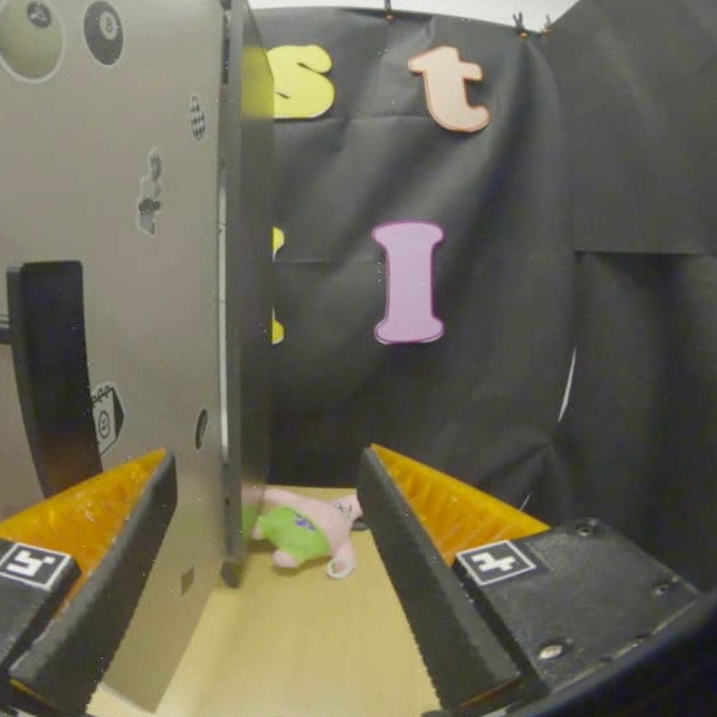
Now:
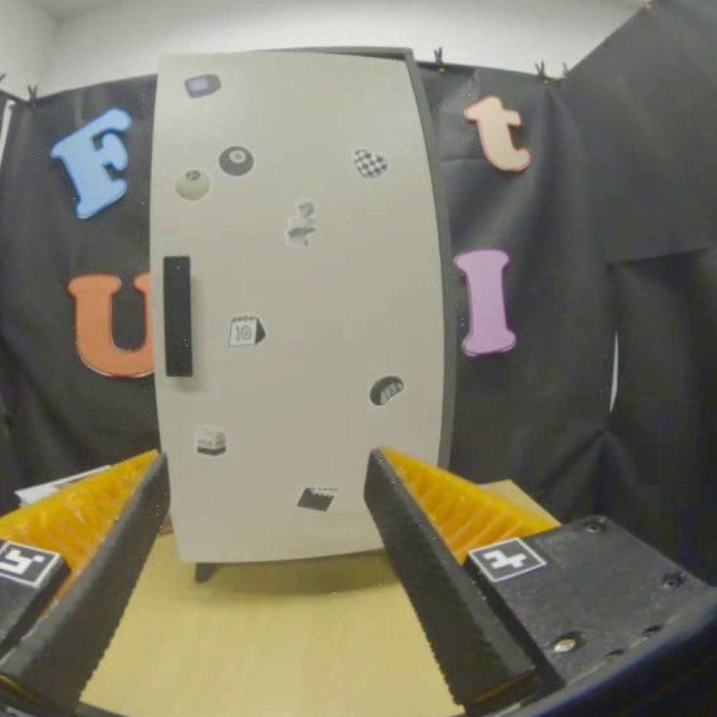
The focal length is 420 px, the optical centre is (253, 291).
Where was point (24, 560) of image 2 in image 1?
on the gripper
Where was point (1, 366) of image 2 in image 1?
out of view
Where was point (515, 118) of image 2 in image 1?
[473, 72]
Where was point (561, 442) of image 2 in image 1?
[493, 452]
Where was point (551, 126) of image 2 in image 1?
[523, 84]
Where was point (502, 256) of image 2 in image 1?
[435, 232]
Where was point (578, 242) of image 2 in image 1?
[539, 221]
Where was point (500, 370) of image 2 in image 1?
[422, 362]
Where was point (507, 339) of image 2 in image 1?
[431, 329]
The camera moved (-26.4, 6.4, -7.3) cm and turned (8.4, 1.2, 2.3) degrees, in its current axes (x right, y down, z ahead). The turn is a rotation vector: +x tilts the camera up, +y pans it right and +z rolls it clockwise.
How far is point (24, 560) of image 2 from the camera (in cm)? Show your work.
Same point in image 1: it moves with the camera, so can't triangulate
Estimated depth ≈ 6.3 cm
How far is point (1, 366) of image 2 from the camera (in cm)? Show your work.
Same point in image 1: out of view, so can't triangulate
Estimated depth ≈ 108.9 cm
